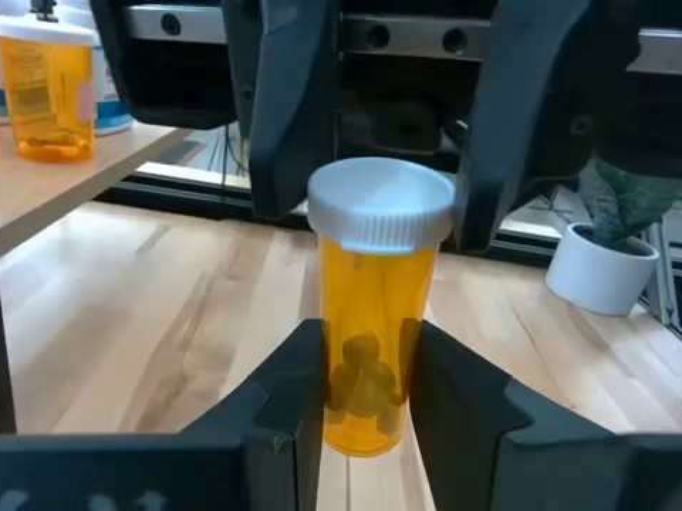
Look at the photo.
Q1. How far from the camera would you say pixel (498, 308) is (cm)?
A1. 49.1 cm, roughly.

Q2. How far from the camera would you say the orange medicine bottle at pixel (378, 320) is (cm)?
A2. 8.3 cm, roughly.

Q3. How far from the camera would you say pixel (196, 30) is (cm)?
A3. 12.2 cm, roughly.

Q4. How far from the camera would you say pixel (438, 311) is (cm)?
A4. 46.3 cm, roughly.

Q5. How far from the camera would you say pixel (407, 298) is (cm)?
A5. 8.3 cm, roughly.

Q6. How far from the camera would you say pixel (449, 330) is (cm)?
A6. 43.7 cm, roughly.

